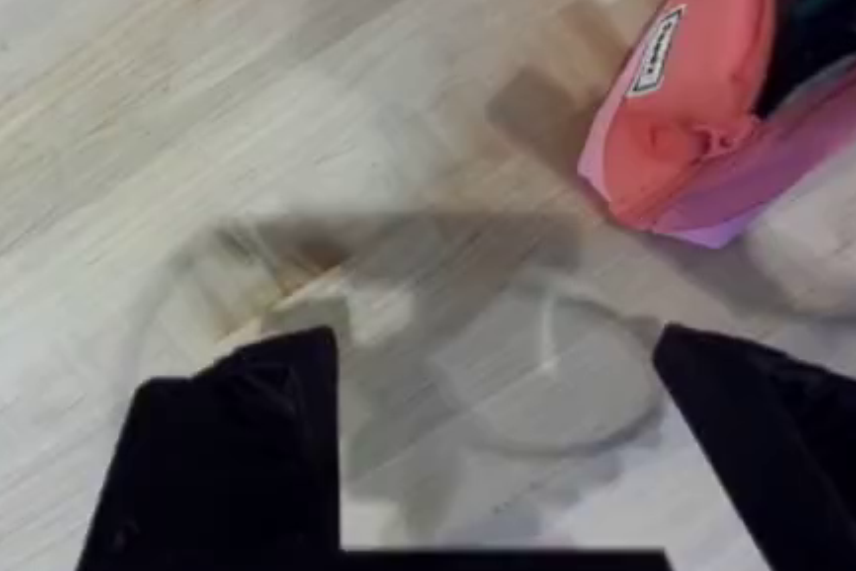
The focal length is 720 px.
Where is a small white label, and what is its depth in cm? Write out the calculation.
Pixel: (649, 78)
Edges: (642, 96), (674, 11)
Size in the image = √((674 - 642)² + (96 - 11)²) = 91 px
Physical size ≈ 3.8 cm
Depth = focal length · physical size / size in the image = 720 · 3.8 / 91 = 30.1 cm
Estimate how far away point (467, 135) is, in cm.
34.5
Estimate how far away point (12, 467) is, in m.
0.352
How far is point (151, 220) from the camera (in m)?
0.350
